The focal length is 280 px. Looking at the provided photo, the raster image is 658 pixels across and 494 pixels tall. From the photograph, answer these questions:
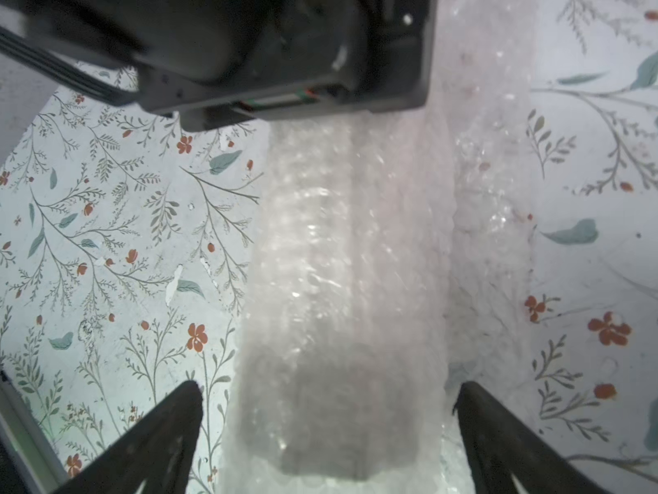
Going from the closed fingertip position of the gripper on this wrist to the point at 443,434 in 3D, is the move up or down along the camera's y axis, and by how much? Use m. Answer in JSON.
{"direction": "down", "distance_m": 0.049}

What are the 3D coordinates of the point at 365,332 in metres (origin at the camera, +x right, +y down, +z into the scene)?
(0.013, 0.029, 0.101)

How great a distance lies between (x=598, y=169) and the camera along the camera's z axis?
0.540 ft

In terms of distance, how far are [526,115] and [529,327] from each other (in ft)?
0.42

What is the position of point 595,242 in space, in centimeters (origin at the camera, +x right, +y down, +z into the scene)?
(15.3, -0.2, 15.7)

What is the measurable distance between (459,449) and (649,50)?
0.843ft

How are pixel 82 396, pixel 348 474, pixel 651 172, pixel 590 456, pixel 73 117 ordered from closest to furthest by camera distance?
pixel 348 474
pixel 590 456
pixel 651 172
pixel 82 396
pixel 73 117

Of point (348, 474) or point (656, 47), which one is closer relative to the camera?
point (348, 474)

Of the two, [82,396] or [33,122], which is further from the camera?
[33,122]

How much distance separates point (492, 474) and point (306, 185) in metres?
0.11

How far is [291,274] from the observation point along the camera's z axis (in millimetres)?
110

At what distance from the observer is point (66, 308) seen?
252mm

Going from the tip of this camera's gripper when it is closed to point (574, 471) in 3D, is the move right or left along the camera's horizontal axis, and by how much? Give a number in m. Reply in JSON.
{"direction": "right", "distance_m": 0.053}

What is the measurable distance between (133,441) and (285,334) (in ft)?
0.17

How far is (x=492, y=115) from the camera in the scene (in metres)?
0.19

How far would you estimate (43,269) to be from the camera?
0.27 meters

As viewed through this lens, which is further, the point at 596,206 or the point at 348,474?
the point at 596,206

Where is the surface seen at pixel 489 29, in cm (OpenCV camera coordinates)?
(12.1, -15.2, 20.5)

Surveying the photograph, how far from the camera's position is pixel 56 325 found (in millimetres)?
250

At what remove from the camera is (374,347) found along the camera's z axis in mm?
101

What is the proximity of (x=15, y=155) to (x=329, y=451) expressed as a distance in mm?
475

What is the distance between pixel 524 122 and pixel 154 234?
0.986ft

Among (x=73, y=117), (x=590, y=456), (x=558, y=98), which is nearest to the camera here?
(x=590, y=456)

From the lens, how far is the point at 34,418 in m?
0.23

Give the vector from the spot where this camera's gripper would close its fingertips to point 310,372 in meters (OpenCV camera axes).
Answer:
(-0.008, -0.008, 0.003)

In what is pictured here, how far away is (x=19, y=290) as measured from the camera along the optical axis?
0.27 m

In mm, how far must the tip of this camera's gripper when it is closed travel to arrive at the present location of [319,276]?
40
